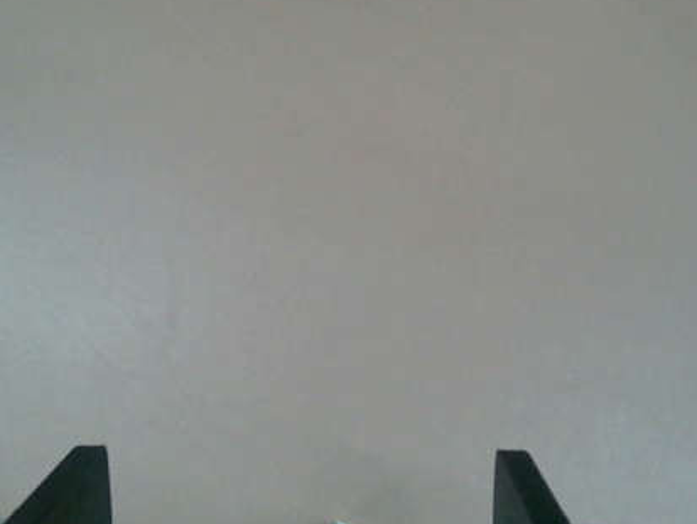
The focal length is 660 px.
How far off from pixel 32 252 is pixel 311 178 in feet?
0.577

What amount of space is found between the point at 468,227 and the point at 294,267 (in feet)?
0.342

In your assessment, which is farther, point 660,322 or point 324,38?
point 324,38

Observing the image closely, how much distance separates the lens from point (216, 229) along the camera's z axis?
394mm

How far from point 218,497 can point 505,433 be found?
151mm

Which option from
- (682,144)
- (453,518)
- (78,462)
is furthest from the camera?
(682,144)

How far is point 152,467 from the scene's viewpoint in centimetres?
34.5

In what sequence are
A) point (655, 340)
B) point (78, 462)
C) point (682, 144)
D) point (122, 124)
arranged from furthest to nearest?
point (122, 124) > point (682, 144) > point (655, 340) > point (78, 462)

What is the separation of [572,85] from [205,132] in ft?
0.782

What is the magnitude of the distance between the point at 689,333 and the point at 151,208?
31.7 cm

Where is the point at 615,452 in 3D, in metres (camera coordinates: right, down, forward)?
(0.135, 0.096, 0.333)

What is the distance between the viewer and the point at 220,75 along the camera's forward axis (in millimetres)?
436

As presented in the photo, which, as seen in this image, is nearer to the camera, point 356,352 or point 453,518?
point 453,518

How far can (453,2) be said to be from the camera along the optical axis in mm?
445

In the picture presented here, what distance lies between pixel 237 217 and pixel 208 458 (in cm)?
14.0

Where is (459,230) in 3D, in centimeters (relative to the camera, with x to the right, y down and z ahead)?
(6.5, -1.8, 38.3)

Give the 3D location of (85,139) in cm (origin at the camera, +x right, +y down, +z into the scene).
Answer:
(-17.3, -8.0, 42.4)

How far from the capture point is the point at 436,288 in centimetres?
37.1

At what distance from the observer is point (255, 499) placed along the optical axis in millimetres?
336

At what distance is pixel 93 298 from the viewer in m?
0.382

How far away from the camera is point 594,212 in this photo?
1.252 feet

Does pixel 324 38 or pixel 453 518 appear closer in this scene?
pixel 453 518

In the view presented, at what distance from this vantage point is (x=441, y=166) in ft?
1.310
